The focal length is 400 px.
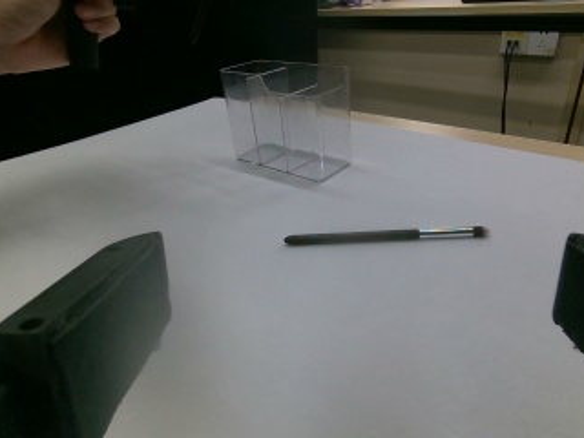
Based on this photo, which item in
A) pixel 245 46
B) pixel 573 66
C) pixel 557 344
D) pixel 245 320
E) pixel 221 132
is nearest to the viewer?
pixel 557 344

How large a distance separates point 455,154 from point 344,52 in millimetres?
1406

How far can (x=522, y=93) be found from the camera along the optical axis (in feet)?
4.304

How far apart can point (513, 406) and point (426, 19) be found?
1.209 m

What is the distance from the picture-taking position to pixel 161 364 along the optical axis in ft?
0.737

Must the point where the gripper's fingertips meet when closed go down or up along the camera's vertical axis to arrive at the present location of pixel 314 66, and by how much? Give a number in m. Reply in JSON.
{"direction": "up", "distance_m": 0.163}

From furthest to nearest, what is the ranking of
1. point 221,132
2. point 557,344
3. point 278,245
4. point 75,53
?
point 221,132 > point 75,53 > point 278,245 > point 557,344

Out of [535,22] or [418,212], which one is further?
[535,22]

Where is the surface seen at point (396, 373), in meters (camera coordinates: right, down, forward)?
(0.054, 0.079, 0.198)

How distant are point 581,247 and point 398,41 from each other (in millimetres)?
1621

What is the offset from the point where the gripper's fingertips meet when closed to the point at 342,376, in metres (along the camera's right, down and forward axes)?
(0.008, 0.075, 0.090)

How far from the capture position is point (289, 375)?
0.679 feet

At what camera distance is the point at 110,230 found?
357mm

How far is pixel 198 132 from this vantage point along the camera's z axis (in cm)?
56.9

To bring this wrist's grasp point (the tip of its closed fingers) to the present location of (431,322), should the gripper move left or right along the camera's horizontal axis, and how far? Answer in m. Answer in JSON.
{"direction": "right", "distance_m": 0.063}

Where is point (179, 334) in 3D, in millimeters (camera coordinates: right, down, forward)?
(-66, 69, 242)

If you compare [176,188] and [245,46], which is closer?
[176,188]

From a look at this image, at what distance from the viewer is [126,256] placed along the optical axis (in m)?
0.074

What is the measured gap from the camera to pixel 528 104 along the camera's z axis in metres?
1.315

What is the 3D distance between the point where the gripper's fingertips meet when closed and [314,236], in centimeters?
19.3

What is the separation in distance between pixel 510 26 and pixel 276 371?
1.091 m

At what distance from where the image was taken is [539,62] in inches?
48.81

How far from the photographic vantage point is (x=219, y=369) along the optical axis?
216mm

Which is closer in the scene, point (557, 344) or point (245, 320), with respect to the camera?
point (557, 344)

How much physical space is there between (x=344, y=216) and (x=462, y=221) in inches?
3.79

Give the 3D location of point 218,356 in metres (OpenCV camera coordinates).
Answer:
(-0.040, 0.076, 0.224)

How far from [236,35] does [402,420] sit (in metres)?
1.089
